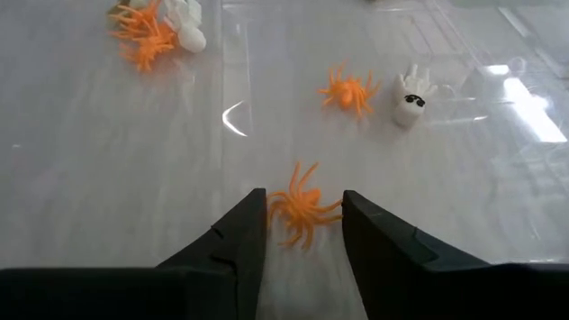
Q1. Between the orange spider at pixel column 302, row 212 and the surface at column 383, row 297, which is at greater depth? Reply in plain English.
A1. The farther one is the orange spider at pixel column 302, row 212.

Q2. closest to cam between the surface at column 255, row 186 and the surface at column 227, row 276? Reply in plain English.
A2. Closer: the surface at column 227, row 276

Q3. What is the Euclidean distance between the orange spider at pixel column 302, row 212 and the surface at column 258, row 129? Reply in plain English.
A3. About 4.3cm, straight-line.

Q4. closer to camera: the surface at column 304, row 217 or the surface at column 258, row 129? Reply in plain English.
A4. I'd say the surface at column 304, row 217.

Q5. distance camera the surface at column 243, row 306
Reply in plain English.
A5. Estimated at 6.7cm.

